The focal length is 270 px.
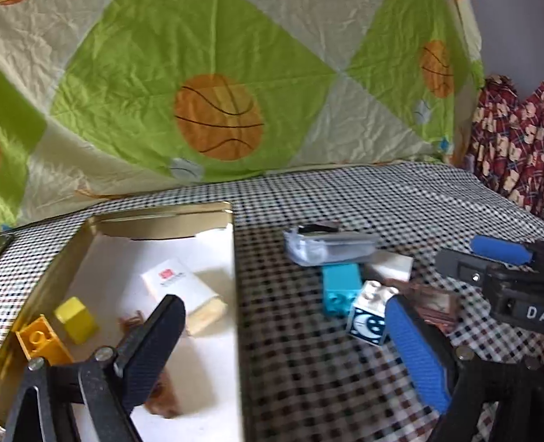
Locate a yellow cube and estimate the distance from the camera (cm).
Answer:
(75, 318), 16.9 cm

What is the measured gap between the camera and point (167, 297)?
10.2 centimetres

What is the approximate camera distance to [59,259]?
21.9cm

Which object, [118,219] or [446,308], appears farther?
[118,219]

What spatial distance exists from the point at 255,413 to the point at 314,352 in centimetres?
6.7

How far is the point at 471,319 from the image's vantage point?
7.53 inches

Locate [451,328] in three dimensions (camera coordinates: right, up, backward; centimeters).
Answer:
(15.2, -9.2, -17.8)

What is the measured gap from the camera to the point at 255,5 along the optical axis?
34.8 cm

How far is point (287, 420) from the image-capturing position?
13.7 centimetres

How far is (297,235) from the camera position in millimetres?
244

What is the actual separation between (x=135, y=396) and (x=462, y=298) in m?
0.285

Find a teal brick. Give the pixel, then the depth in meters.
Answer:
[340, 288], 0.209 meters

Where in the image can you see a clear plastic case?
(329,246)

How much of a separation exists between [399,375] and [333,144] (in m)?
0.452

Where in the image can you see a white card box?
(181, 288)

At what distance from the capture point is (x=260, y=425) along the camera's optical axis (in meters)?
0.136

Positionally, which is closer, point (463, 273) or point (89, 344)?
point (463, 273)

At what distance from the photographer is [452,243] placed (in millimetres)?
305

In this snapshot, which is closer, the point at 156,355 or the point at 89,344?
the point at 156,355

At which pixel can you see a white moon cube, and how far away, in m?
[369, 314], 0.178 m

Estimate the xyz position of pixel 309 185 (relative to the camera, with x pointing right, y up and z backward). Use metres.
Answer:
(0.067, 0.064, -0.483)

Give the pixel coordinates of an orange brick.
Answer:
[42,338]

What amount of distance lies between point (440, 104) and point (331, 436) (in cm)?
72.0
